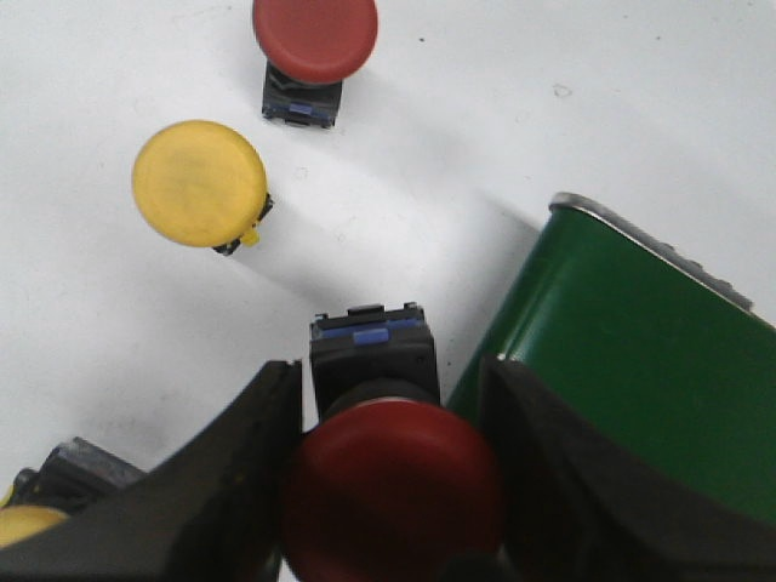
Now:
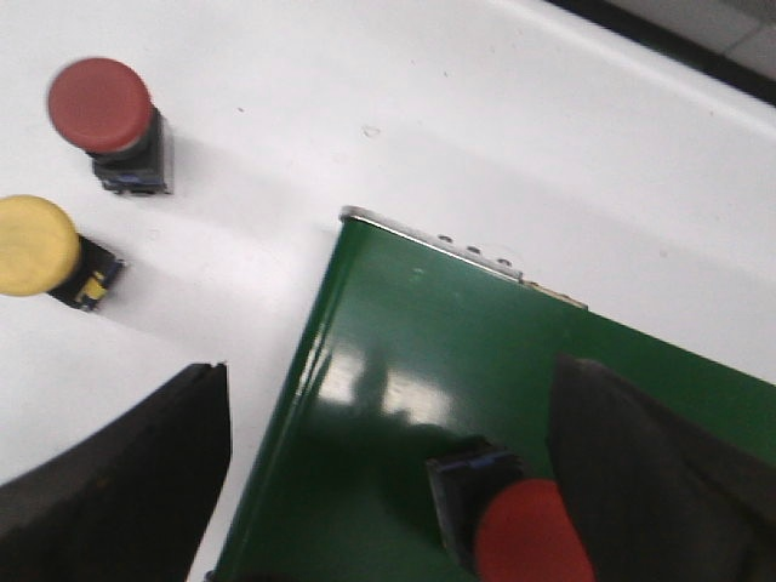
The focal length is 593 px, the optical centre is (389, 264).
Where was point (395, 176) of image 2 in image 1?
[577, 149]
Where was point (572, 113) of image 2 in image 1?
out of view
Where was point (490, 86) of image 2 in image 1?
[701, 60]
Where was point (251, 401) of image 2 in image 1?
hidden
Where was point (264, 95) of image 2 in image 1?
[448, 25]
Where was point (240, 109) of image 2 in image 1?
[418, 38]
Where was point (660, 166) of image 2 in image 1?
out of view
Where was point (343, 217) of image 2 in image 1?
[559, 205]
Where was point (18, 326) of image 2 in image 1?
[139, 254]
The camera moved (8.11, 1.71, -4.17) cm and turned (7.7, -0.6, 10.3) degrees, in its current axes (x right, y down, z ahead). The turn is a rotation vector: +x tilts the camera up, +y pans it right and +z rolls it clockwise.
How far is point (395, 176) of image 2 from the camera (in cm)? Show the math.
Same point in image 1: (577, 149)
Lens distortion: small
With the camera's turn undone = (577, 149) rotated by (-7.7, 0.6, -10.3) degrees = (564, 198)
Disparity in x = 564 - 395 = 169 px
Pixels from centre = 564 - 389 = 175 px
Depth = (focal length * move right - pixels from centre * move ahead) / disparity = (593 * 8.11 - 175 * (-4.17)) / 169 = (4809.23 - (-729.75)) / 169 = 5538.98 / 169 = 32.8 cm
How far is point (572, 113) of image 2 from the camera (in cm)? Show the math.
Same point in image 1: out of view, so can't triangulate
Estimated depth ~ 35.2 cm
